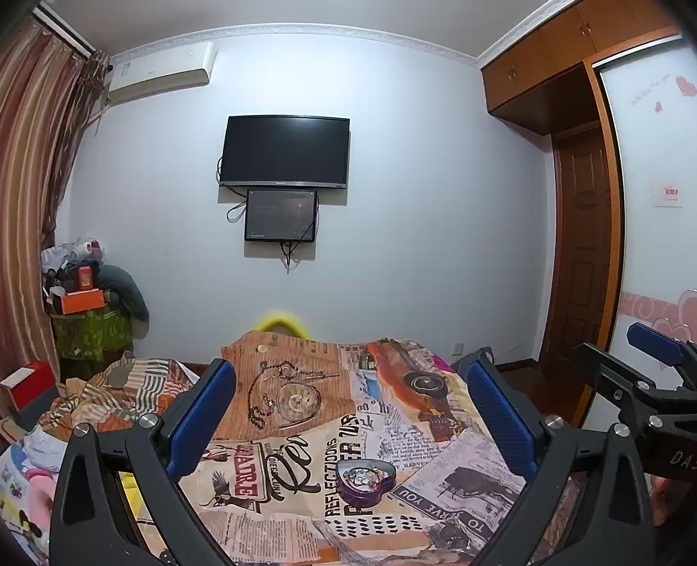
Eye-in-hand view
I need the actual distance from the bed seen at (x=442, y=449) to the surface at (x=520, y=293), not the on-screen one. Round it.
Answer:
Around 1.9 metres.
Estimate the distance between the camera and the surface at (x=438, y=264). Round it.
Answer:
The surface at (x=438, y=264) sits about 1.8 metres away.
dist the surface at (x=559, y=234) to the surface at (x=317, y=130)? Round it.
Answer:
2.0 metres or so.
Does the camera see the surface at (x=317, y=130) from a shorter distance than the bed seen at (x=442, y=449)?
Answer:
no
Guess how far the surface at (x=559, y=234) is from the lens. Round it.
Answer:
1.8 metres from the camera.
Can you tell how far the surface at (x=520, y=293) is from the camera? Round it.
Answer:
1.9 metres.
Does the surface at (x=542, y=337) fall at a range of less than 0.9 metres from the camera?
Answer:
no
